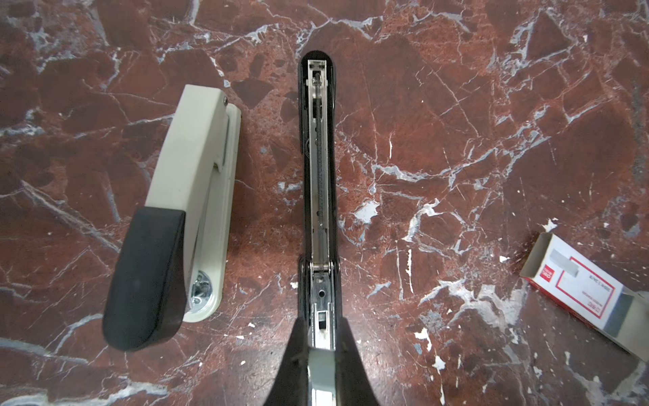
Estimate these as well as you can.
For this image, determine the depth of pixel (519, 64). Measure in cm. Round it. About 20 cm
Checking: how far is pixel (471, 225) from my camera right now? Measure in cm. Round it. About 19 cm
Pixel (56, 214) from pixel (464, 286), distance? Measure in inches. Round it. About 13 in
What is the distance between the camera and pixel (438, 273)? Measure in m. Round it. About 0.18 m
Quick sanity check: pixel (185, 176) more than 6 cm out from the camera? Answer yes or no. Yes
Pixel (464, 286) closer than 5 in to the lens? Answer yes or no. No
